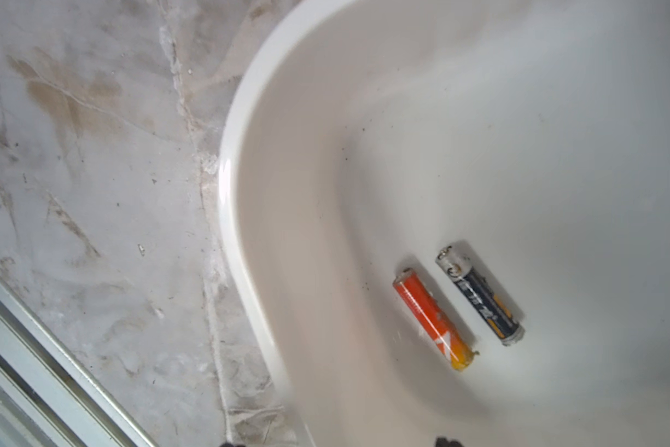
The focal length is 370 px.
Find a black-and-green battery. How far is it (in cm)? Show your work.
Pixel: (453, 261)
Edges: (443, 249), (518, 340)
Apparent size = sqrt((518 - 443)**2 + (340 - 249)**2) = 118 px
True size ~ 4.5 cm
Distance = focal length * true size / apparent size = 370 * 4.5 / 118 = 14.1 cm
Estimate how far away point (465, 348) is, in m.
0.151
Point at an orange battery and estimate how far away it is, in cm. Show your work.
Pixel: (438, 327)
Edges: (400, 273), (466, 366)
Apparent size = sqrt((466 - 400)**2 + (366 - 273)**2) = 114 px
True size ~ 4.5 cm
Distance = focal length * true size / apparent size = 370 * 4.5 / 114 = 14.6 cm
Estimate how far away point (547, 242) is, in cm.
13.9
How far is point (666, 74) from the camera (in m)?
0.119
